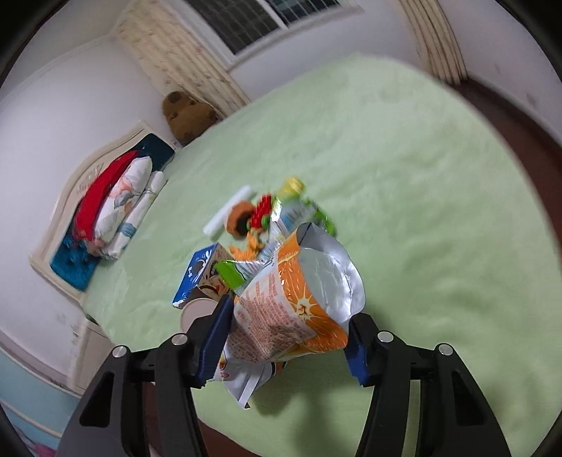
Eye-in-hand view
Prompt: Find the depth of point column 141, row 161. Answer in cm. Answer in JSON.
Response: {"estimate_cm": 110.3}

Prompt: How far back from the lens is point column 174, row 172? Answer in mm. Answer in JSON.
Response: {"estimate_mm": 1333}

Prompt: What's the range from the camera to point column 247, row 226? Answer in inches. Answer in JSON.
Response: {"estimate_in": 11.9}

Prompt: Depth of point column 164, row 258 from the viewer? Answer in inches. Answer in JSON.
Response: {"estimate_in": 18.5}

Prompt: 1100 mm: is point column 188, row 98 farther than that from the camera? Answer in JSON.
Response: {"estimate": true}

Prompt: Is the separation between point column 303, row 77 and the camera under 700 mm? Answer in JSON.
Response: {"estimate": false}

